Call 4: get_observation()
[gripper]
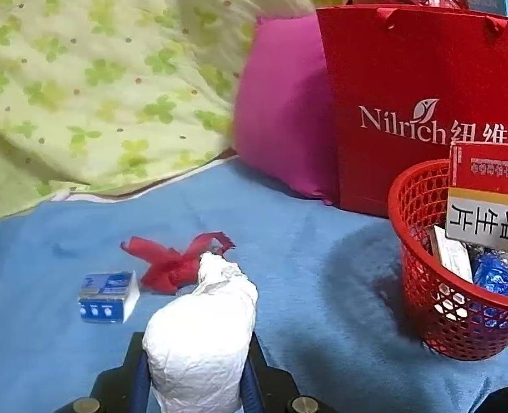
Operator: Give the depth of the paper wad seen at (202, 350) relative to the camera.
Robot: around 9.2 centimeters
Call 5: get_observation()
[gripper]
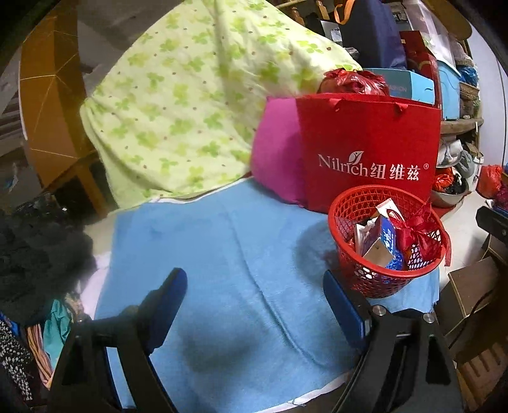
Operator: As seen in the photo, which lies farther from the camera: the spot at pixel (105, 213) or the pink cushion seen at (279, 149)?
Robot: the spot at pixel (105, 213)
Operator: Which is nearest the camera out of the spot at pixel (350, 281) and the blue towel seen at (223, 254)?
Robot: the spot at pixel (350, 281)
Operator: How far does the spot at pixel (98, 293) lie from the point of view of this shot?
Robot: around 48.4 centimeters
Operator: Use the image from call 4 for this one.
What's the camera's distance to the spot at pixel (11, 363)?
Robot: around 38.6 centimeters
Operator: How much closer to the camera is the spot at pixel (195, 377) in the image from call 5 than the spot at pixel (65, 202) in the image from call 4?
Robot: 48.1 centimeters
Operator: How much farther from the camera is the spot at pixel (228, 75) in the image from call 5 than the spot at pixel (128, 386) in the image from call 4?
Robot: 69.7 centimeters
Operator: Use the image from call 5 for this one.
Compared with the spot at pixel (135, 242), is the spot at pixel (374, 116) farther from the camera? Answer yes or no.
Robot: no
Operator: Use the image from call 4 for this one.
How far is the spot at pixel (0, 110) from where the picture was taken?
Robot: around 80.7 centimeters
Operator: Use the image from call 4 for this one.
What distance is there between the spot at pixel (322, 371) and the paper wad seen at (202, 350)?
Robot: around 27.5 centimeters
